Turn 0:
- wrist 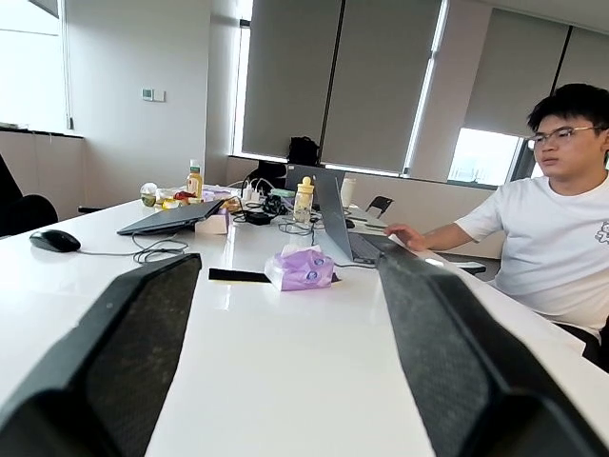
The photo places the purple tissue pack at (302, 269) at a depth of 23 inches.
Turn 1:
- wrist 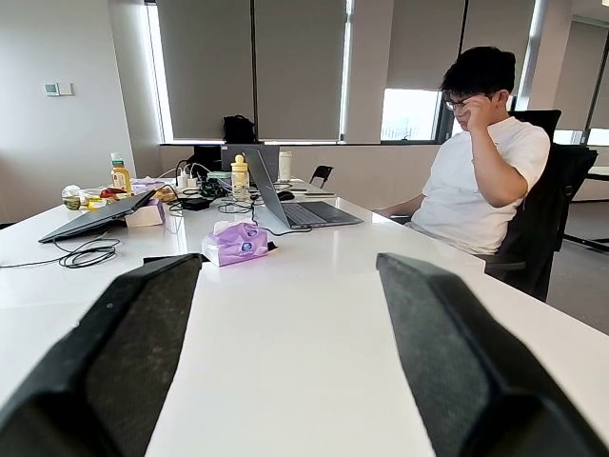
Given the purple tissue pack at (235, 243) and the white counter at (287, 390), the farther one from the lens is the purple tissue pack.
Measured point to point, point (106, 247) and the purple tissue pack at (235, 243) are 13 inches apart.
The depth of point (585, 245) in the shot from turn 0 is 33 inches.
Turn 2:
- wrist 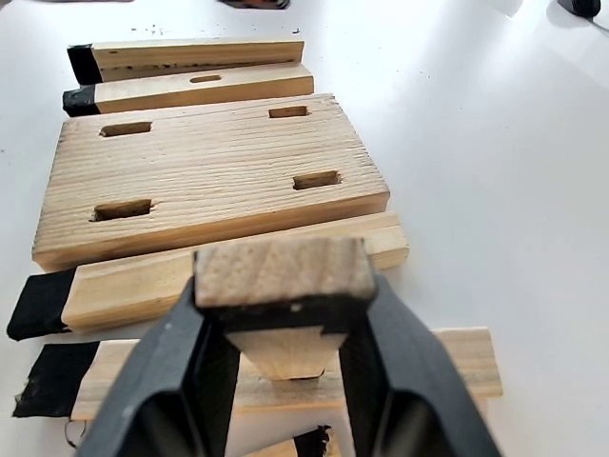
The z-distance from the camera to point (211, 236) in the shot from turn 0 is 34 inches.
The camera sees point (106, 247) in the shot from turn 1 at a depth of 27 inches.
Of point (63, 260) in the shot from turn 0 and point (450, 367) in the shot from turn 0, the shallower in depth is point (450, 367) in the shot from turn 0.
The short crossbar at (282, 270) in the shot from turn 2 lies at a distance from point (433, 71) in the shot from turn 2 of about 15 inches.
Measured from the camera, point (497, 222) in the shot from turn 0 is 40 inches away.
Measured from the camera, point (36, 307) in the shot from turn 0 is 16 inches away.
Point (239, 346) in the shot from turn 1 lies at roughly 14 inches from the camera.
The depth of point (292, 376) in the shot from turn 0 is 14 inches.
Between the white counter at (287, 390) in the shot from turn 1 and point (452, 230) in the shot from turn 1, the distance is 38 inches.
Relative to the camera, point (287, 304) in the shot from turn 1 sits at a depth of 18 inches.
